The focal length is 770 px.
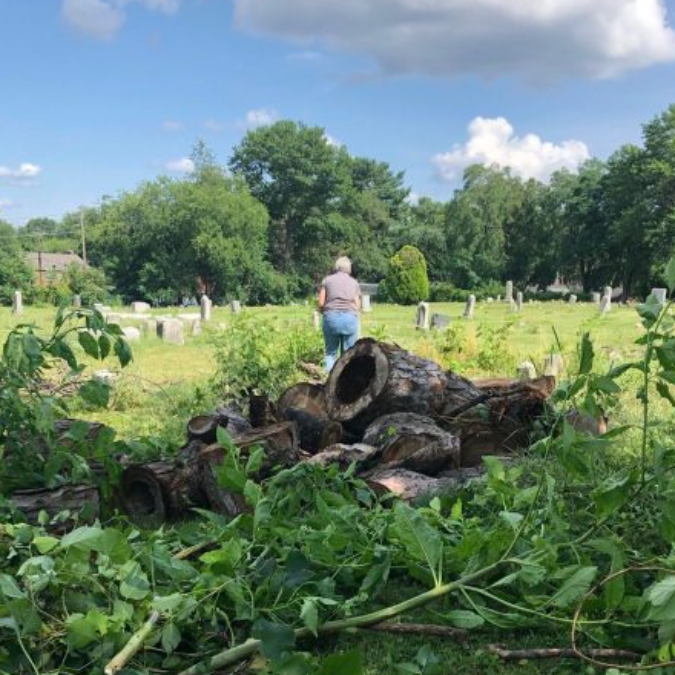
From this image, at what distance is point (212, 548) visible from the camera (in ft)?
11.1

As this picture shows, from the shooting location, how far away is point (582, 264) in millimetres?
63542

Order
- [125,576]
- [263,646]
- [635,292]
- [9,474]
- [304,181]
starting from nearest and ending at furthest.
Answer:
[263,646] → [125,576] → [9,474] → [635,292] → [304,181]

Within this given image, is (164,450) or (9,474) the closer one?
(9,474)

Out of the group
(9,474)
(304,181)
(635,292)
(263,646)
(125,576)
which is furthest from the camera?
(304,181)

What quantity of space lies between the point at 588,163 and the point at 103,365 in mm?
62603

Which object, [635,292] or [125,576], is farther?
[635,292]

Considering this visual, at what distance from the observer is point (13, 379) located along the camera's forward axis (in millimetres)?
3895

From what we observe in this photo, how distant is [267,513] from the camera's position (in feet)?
10.5

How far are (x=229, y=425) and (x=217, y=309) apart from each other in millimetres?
30582

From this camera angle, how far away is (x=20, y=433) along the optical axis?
4.15 meters

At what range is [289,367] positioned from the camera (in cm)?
845

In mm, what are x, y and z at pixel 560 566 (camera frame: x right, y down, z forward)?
(871, 894, 2973)

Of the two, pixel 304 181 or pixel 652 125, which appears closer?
pixel 652 125

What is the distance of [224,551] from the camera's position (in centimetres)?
284

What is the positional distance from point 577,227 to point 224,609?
209 ft

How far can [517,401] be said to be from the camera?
5.68 meters

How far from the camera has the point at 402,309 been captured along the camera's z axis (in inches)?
1473

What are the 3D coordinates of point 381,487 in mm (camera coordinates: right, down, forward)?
(248, 838, 4325)

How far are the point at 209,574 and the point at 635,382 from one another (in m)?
6.53

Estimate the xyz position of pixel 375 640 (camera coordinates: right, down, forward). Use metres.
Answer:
(0.15, 1.20, 3.06)

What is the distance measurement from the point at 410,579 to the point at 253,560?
0.87 meters

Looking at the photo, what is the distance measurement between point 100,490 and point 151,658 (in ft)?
6.11
